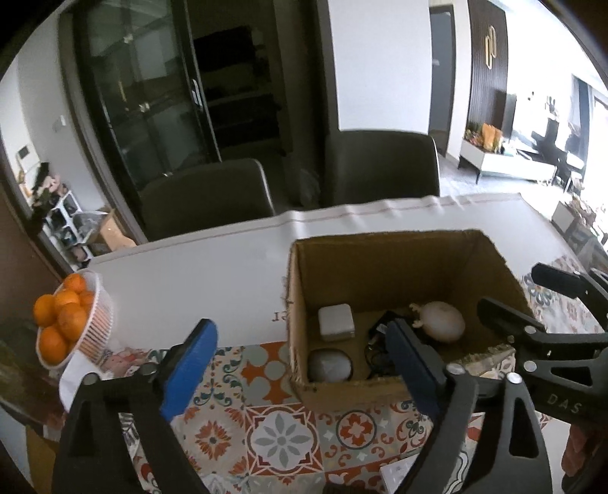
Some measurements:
Question: Estimate how far from the lens the white charger block at (336, 325) is. Answer in centimeters. A rough figure will do.
Answer: 29cm.

Question: how wide would u say the white charger block at (336, 325) is
Answer in centimeters. A rough figure will do.
Answer: 4cm.

Question: For this image, determine the depth of the brown cardboard box at (374, 273). Answer in centimeters. A rough figure will do.
Answer: 27cm.

